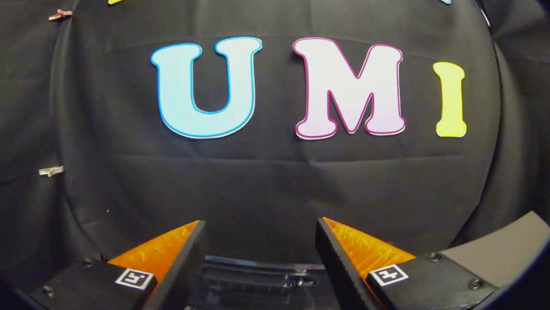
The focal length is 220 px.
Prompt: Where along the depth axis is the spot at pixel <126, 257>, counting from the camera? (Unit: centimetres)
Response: Close to 8.6 centimetres.

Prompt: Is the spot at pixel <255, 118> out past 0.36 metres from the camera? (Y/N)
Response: Y

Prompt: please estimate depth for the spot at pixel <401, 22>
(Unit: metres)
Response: I'd say 0.532 metres.

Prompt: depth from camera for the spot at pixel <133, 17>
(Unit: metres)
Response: 0.508 metres, roughly.

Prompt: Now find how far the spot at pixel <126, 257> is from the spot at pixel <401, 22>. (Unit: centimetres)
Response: That's roughly 88.4 centimetres.

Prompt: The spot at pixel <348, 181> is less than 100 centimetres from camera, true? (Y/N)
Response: Y

